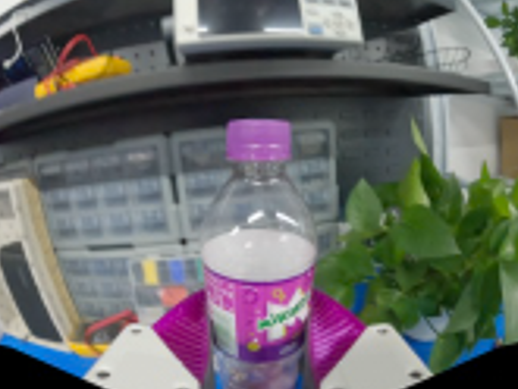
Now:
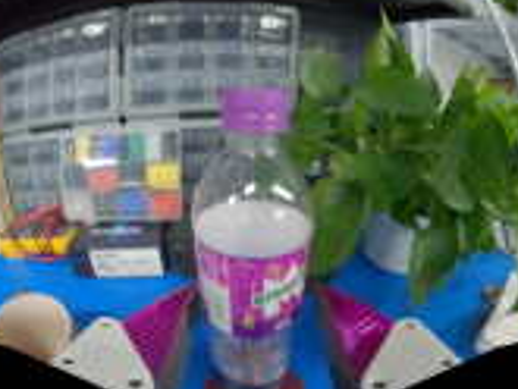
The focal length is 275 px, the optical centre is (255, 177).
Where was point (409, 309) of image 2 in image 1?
hidden
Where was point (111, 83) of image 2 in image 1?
[168, 210]
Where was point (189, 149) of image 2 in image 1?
hidden
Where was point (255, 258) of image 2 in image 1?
moved
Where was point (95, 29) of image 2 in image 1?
[141, 157]
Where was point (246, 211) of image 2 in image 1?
moved
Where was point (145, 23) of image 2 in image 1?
[193, 152]
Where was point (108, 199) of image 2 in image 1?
hidden
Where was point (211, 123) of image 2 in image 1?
hidden
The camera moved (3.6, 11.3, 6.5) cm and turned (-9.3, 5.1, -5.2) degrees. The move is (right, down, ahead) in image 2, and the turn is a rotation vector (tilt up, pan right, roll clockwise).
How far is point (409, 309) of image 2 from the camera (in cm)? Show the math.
Same point in image 1: hidden, so can't triangulate
Depth by eye ≈ 27.3 cm
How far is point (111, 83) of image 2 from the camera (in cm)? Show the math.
Same point in image 1: (168, 210)
Lens distortion: too large to triangulate
Depth by eye ≈ 35.9 cm
